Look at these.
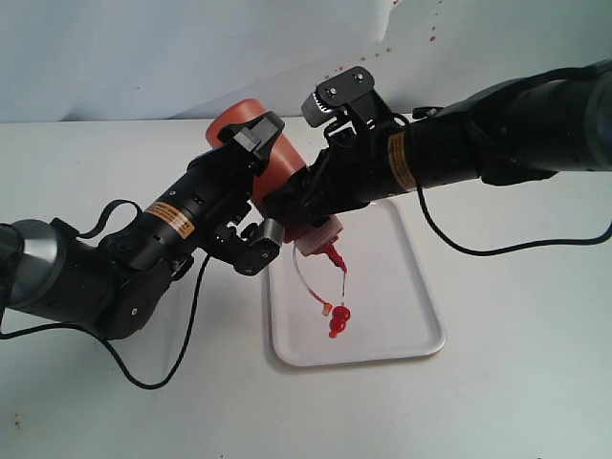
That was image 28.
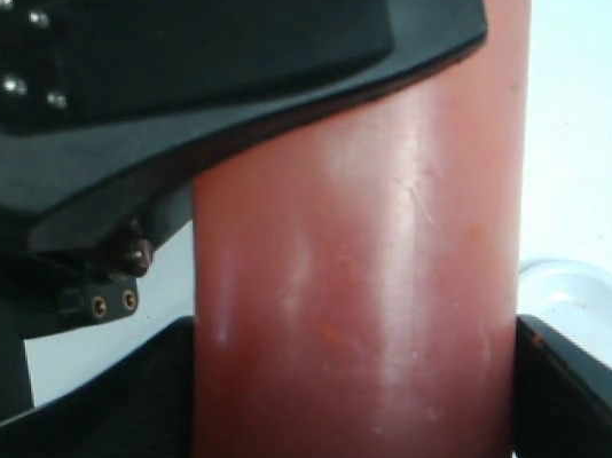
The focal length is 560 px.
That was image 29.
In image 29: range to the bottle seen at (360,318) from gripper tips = 4.0 cm.
